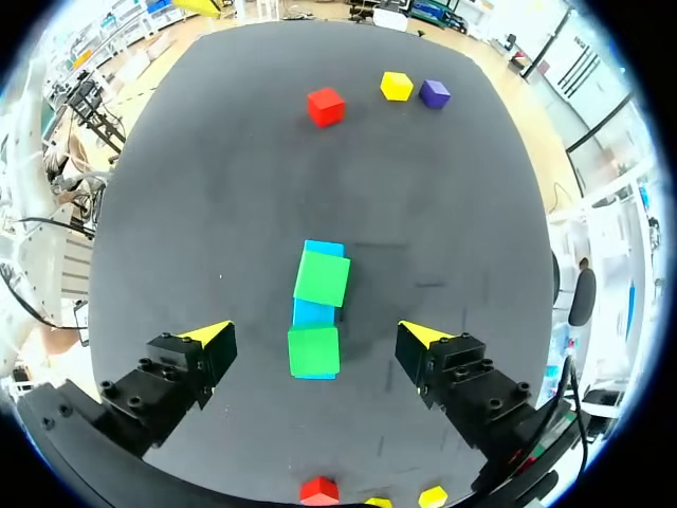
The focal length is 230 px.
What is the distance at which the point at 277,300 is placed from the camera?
0.609ft

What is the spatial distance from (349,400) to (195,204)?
0.796ft

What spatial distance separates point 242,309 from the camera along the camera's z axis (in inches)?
7.17

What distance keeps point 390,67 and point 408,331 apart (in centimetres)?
37.5

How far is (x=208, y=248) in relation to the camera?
19.1 cm

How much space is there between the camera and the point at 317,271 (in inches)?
5.27

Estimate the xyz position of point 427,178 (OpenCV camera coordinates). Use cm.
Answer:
(11.4, -7.5, 21.8)

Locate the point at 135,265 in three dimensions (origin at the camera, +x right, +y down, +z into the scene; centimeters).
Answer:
(-20.7, 2.0, 18.2)

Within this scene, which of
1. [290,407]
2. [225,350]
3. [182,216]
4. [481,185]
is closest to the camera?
[225,350]

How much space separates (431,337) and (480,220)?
201mm

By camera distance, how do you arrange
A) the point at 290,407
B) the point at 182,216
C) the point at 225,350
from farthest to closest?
the point at 182,216 > the point at 290,407 > the point at 225,350

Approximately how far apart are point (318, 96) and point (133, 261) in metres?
0.272

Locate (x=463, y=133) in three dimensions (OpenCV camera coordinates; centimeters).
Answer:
(19.6, -15.8, 23.9)

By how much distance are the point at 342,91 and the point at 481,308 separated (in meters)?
0.311

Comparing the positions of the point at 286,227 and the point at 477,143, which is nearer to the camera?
the point at 286,227

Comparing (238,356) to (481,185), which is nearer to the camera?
(238,356)

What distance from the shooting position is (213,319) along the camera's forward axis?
7.02 inches

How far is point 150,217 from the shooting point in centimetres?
19.3

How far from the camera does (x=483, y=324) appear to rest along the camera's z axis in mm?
188

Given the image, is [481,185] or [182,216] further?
[481,185]

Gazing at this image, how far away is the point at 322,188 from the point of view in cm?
20.8

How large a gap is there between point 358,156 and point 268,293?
16.2 cm

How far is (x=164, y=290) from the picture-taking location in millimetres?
180
